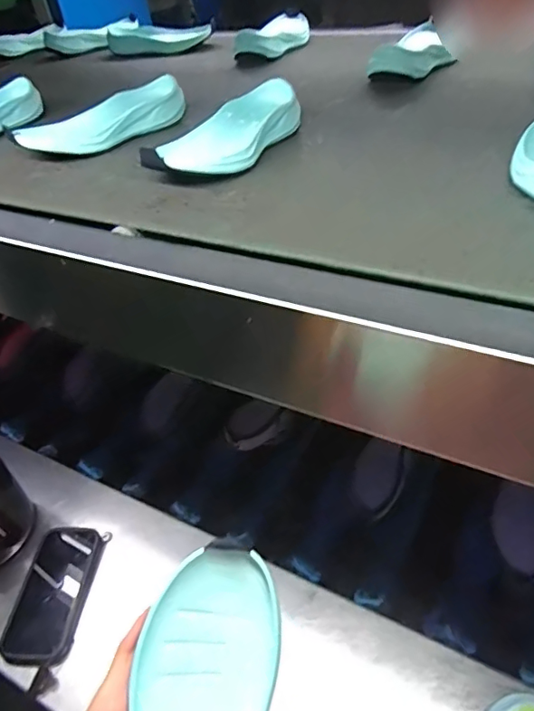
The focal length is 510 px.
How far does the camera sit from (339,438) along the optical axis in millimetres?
753

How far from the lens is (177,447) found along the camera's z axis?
2.734ft

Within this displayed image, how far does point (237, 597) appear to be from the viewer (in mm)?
311

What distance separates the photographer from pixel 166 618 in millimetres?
309

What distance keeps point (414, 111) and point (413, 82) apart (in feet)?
0.330

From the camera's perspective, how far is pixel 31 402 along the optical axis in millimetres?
974

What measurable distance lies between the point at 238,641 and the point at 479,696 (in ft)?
1.125

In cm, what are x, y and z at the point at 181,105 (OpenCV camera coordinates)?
(-10.1, -29.5, 59.7)

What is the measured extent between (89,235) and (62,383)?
641mm

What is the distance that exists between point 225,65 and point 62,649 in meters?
0.834

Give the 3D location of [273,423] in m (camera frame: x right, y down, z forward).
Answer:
(0.010, 0.101, 0.748)

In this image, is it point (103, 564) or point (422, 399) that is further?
point (103, 564)

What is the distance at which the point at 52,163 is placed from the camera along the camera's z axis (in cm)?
54.6

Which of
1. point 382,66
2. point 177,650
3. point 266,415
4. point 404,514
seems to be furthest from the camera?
point 266,415

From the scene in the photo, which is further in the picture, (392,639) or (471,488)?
(471,488)

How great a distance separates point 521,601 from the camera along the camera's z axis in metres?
0.629

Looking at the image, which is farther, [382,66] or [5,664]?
[382,66]

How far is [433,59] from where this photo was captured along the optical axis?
2.053 feet

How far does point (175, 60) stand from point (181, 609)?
896 millimetres

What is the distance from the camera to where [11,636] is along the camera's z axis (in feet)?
1.911

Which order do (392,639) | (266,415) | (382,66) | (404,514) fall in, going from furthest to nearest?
(266,415), (404,514), (382,66), (392,639)

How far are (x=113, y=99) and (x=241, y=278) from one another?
0.412m

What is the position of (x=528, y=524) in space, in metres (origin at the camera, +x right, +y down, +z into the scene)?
(0.325, 0.210, 0.631)
